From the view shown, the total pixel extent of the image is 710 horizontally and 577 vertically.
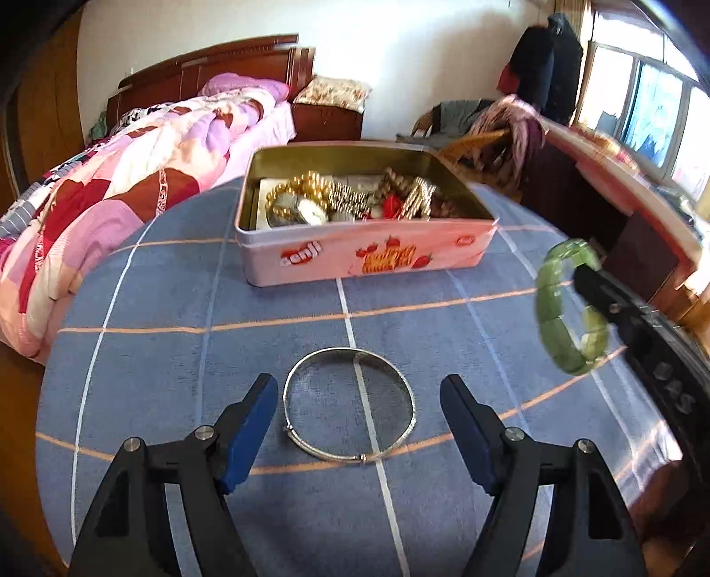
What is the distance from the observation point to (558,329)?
3.87 inches

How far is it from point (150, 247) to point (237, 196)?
0.357 feet

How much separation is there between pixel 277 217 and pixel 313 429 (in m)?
0.15

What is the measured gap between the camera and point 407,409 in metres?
0.14

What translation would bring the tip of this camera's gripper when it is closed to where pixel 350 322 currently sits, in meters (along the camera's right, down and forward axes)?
(-0.004, -0.025, 0.044)

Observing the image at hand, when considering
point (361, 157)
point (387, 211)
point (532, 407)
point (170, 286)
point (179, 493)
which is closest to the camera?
point (179, 493)

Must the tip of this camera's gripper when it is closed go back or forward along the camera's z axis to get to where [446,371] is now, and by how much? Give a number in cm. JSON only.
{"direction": "forward", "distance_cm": 2.6}

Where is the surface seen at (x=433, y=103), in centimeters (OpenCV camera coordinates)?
(67.0, -179.0, 184.7)

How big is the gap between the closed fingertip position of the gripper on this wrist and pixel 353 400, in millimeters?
18

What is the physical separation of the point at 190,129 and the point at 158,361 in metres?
0.80

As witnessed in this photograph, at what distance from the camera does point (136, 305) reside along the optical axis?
15.4 centimetres

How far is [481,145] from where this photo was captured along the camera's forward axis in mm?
861

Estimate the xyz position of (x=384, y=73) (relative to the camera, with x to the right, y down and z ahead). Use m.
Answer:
(0.218, -1.921, 1.640)

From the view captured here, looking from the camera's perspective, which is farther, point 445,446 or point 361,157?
point 361,157

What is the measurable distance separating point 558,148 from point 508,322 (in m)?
1.48

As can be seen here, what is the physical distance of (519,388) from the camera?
15.0 centimetres

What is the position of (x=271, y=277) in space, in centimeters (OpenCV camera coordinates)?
(-5.9, -2.0, 18.1)

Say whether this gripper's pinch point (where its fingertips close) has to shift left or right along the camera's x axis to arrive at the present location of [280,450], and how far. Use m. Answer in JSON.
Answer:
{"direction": "left", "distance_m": 0.038}

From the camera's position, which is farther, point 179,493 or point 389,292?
point 389,292

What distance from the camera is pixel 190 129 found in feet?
1.87

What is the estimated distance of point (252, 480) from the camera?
0.10m

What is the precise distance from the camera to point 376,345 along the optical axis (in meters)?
0.16

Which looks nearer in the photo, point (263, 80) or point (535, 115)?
point (535, 115)

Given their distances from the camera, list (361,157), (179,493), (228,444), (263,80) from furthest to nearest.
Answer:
(263,80) → (361,157) → (179,493) → (228,444)

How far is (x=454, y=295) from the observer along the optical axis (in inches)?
7.80

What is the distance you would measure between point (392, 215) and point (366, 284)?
66 millimetres

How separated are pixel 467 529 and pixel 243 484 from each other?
0.11 metres
